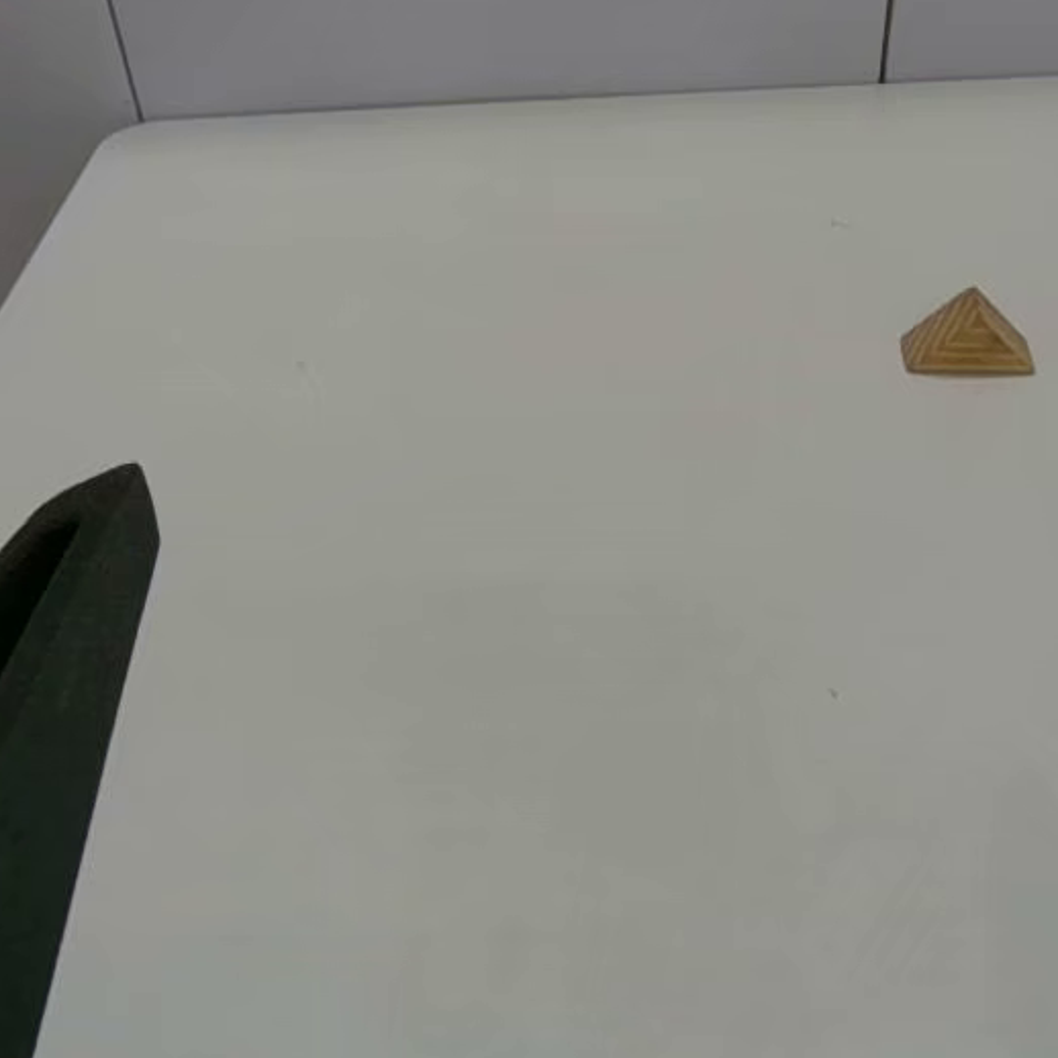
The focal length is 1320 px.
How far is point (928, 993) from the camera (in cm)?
31.0
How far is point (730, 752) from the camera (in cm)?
36.6
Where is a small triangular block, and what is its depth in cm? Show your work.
Pixel: (967, 340)
Endpoints: (907, 331), (1018, 331)
Span in pixels = 1018 - 907 = 111 px
True span ≈ 4.1 cm
Depth = focal length * true span / span in pixels = 1320 * 4.1 / 111 = 48.8 cm
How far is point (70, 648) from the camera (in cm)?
9.5
